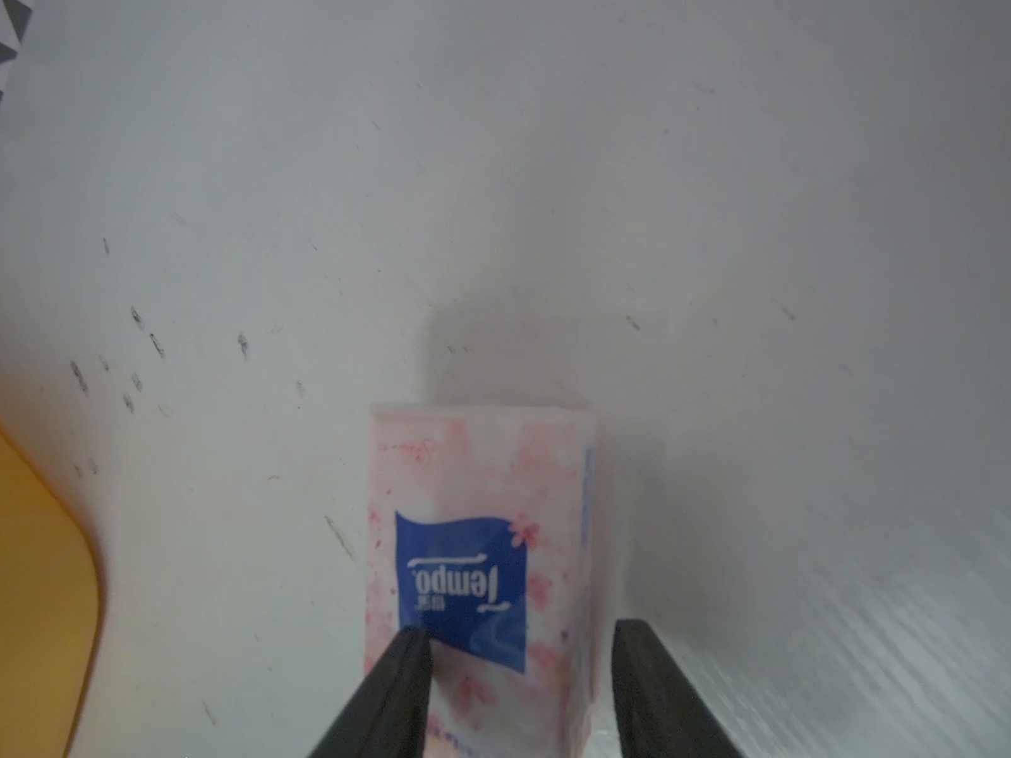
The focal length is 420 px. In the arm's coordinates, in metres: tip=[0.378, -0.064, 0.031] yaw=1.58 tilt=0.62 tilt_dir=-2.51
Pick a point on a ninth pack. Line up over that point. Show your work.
Ninth pack: at (480, 499)
Spot straight below the gripper: (501, 635)
Offset right in the picture ≈ -0.001 m
Offset up in the picture ≈ 0.030 m
Picture right, in the arm's axes = (cos(yaw), sin(yaw)) = (cos(1.58), sin(1.58)) = (-0.009, 1.000)
Picture up, in the arm's axes = (-sin(yaw), cos(yaw)) = (-1.000, -0.009)
Move = offset right · picture right + offset up · picture up = -0.001 · (-0.009, 1.000) + 0.030 · (-1.000, -0.009) = (-0.030, -0.001) m
New position = tip + move = (0.378, -0.064) + (-0.030, -0.001) = (0.348, -0.065) m
Distance to move = √((-0.030)² + (-0.001)²) = 0.030 m
Lined up already (within 0.02 m)? 0.030 ≥ 0.02, so no
